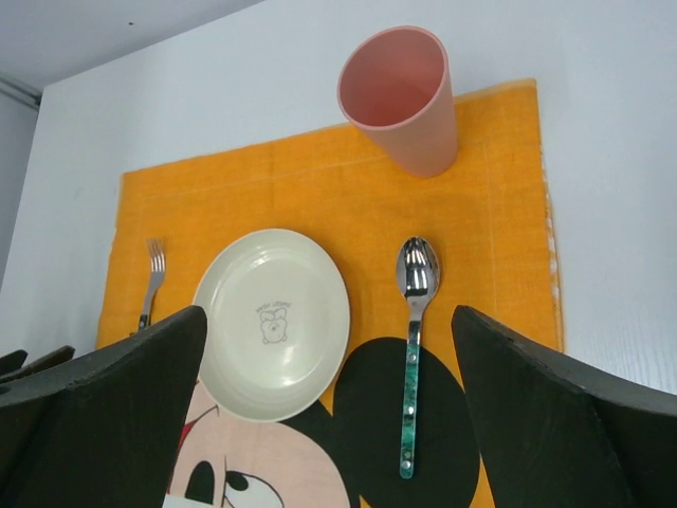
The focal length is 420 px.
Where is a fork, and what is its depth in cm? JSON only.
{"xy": [156, 251], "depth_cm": 55.6}
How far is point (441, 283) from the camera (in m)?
0.385
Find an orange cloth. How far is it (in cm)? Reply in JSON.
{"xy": [323, 184], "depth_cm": 46.5}
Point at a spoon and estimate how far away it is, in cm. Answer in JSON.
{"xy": [417, 270], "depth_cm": 37.5}
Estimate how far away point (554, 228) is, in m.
0.357
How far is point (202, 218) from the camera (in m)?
0.533
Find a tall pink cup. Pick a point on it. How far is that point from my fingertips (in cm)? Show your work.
Where the fingertips would meet: pixel (327, 314), depth: about 14.9 cm
Tall pink cup: pixel (396, 95), depth: about 38.1 cm
Forward = object depth - fingertip depth = 38.1 - 14.9 = 23.2 cm
Right of the fingertips: about 5.7 cm
Down from the fingertips: about -16.9 cm
Total distance = sqrt(forward^2 + right^2 + down^2) = sqrt(23.2^2 + 5.7^2 + (-16.9)^2) = 29.3 cm
